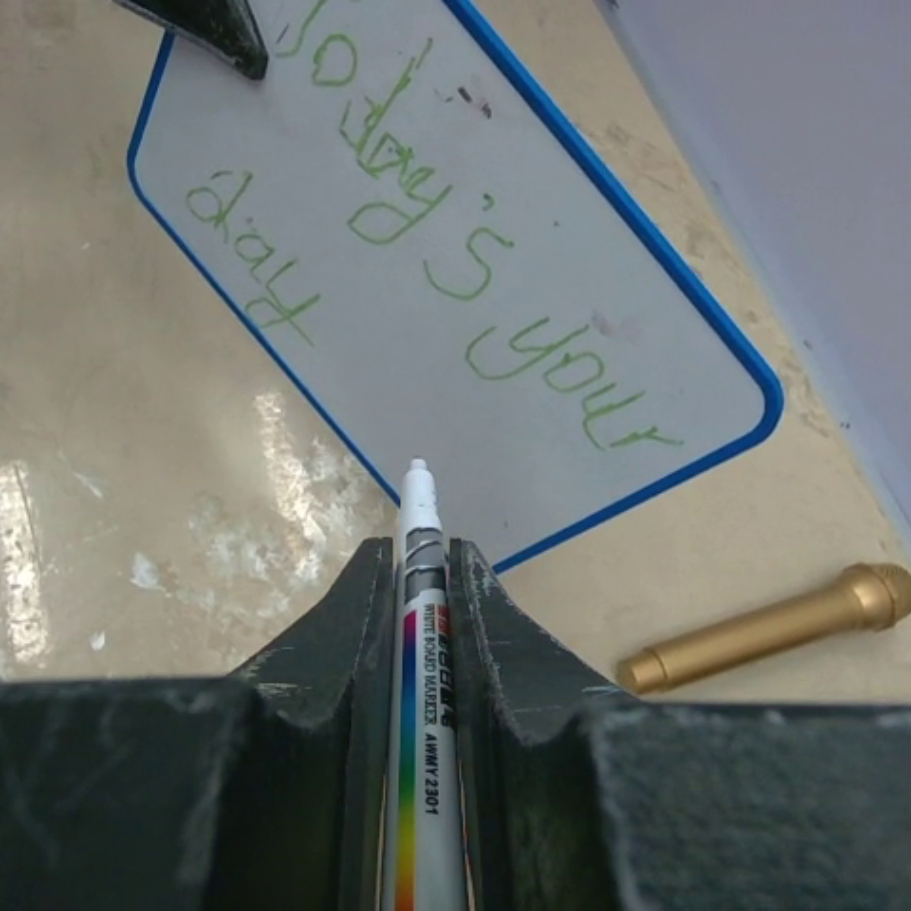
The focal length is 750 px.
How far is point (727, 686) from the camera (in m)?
0.513
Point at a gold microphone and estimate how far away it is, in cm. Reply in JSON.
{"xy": [873, 596], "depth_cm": 52.1}
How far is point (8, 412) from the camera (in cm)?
48.7
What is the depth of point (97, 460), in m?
0.487
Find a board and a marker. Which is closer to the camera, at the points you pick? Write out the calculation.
Board: pixel (391, 204), depth ≈ 31.2 cm
Marker: pixel (422, 862), depth ≈ 9.0 cm
Comparison: 9.0 < 31.2
Answer: marker
